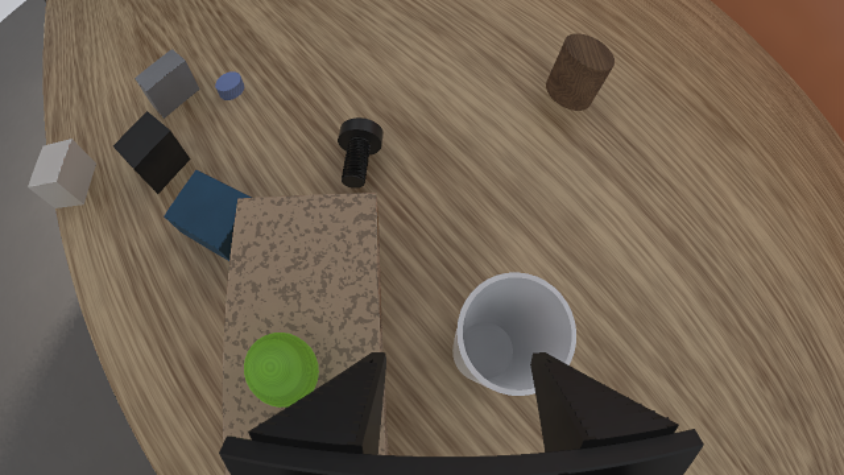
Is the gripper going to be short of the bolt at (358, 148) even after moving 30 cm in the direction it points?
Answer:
no
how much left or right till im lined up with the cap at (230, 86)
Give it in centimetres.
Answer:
21.4 cm left
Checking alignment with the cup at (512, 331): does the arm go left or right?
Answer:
right
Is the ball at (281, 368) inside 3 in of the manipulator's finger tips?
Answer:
no
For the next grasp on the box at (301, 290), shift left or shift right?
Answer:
left
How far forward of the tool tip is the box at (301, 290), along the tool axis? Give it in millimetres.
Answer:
104 mm
